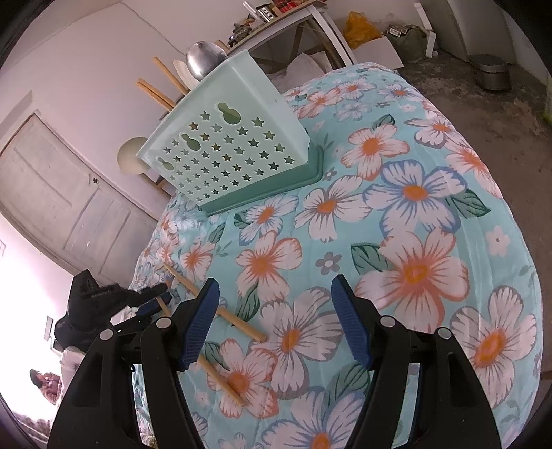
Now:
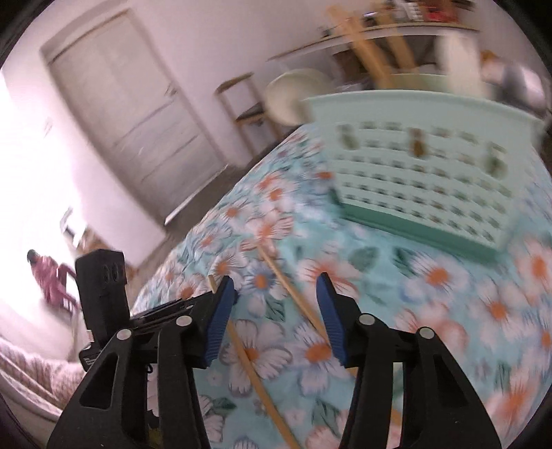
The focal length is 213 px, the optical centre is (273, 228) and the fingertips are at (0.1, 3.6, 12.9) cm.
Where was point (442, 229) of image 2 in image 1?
[256, 180]
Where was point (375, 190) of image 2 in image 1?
[202, 185]
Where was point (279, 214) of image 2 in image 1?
[171, 236]
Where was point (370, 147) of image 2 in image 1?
[177, 161]
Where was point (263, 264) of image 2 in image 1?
[166, 272]
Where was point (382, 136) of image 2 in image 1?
[176, 151]
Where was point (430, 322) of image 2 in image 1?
[263, 249]
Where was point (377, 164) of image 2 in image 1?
[188, 169]
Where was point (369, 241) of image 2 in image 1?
[220, 221]
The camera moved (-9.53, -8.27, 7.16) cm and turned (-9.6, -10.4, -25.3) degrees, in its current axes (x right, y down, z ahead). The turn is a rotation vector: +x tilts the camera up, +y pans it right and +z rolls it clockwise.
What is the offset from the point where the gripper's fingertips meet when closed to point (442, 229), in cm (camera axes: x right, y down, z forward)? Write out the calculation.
In image 1: (256, 180)
Lens distortion: too large to triangulate
Depth by eye ≈ 14.1 cm
Right of the camera ≈ 14.7 cm
Down from the camera ≈ 0.1 cm
Offset = (right, down, depth) - fingertips = (14.7, 0.1, 14.1) - (0.1, 3.6, 12.9) = (14.6, -3.5, 1.2) cm
Between the fingers? no
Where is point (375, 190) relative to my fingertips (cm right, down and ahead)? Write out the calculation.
In image 1: (202, 185)
Lens distortion: too large to triangulate
Depth by eye ≈ 17.3 cm
Right of the camera ≈ 9.1 cm
Down from the camera ≈ -3.4 cm
Offset = (right, down, depth) - fingertips = (9.1, -3.4, 17.3) - (0.1, 3.6, 12.9) = (9.0, -7.0, 4.4) cm
Between the fingers? no
